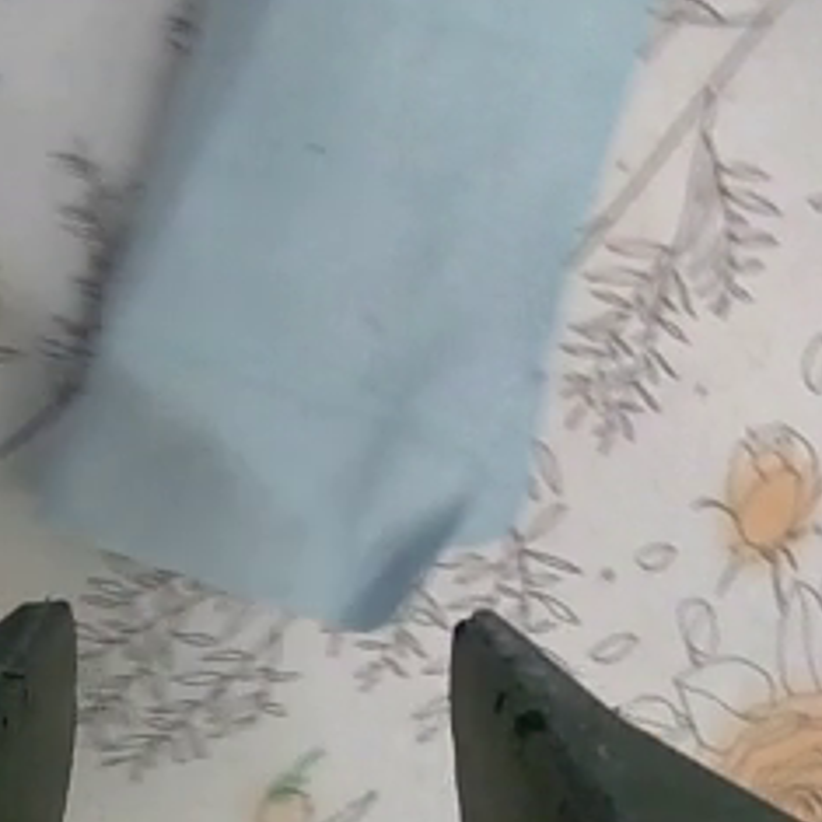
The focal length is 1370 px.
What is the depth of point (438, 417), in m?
0.200
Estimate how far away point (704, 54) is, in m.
0.200
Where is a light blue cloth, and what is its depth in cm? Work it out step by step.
Pixel: (295, 424)
Endpoints: (203, 23), (602, 154)
Size in the image = sqrt((602 - 203)^2 + (154 - 23)^2) = 420 px
Physical size ≈ 6.1 cm
Depth = focal length * physical size / size in the image = 1370 * 6.1 / 420 = 19.9 cm
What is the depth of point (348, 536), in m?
0.199
